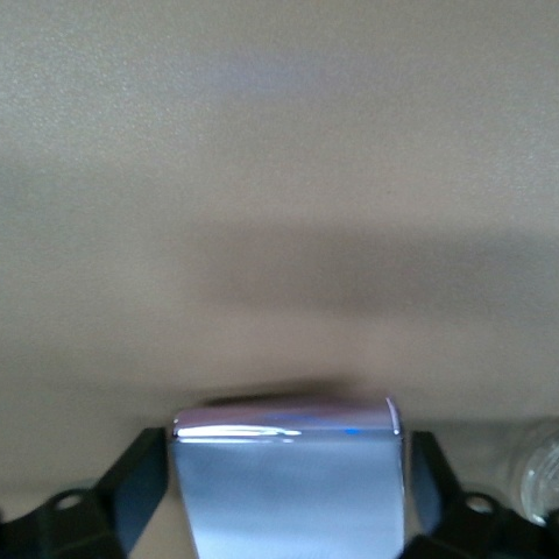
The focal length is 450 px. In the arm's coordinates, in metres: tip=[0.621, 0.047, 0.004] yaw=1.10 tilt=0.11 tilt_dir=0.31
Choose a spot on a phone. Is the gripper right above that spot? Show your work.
Phone: at (285, 478)
Spot straight below the gripper: (293, 445)
Offset right in the picture ≈ -0.003 m
Offset up in the picture ≈ 0.002 m
Picture right, in the arm's axes = (cos(yaw), sin(yaw)) = (cos(1.10), sin(1.10)) = (0.454, 0.891)
Picture up, in the arm's axes = (-sin(yaw), cos(yaw)) = (-0.891, 0.454)
Move = offset right × picture right + offset up × picture up = -0.003 × (0.454, 0.891) + 0.002 × (-0.891, 0.454) = (-0.003, -0.002) m
Goal = tip + move = (0.621, 0.047) + (-0.003, -0.002) = (0.618, 0.045) m
Length of the move = √((-0.003)² + (-0.002)²) = 0.004 m
Lined up (within 0.02 m)? 0.004 < 0.02, so yes
